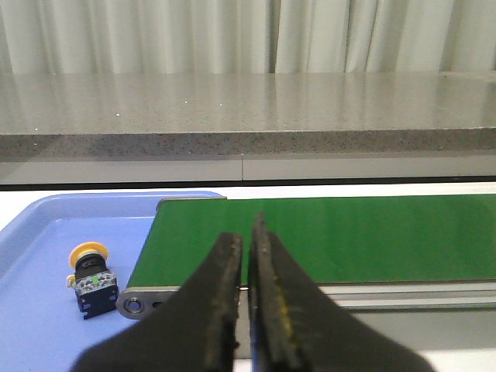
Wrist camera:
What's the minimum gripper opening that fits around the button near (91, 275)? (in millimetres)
42mm wide.

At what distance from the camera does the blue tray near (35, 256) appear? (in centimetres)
I'd estimate 44.7cm.

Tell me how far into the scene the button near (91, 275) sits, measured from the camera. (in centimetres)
36.7cm.

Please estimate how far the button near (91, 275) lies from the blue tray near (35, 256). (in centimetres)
About 12.6cm apart.

